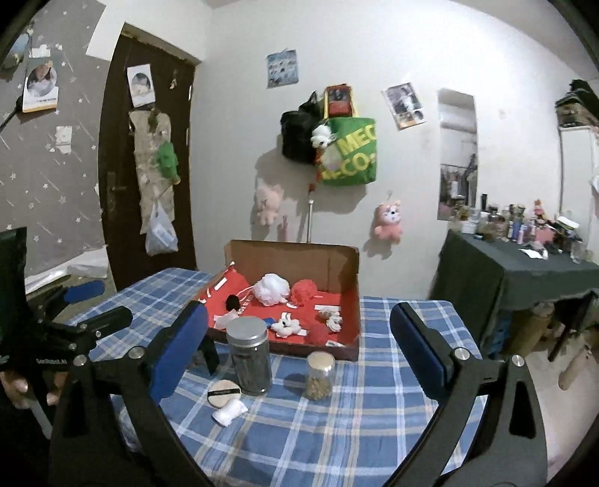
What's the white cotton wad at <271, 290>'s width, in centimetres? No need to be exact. 8 cm
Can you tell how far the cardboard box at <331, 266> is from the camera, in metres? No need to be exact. 0.60 m
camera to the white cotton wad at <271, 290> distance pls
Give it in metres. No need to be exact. 0.55 m
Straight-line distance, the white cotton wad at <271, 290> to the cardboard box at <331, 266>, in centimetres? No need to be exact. 17 cm
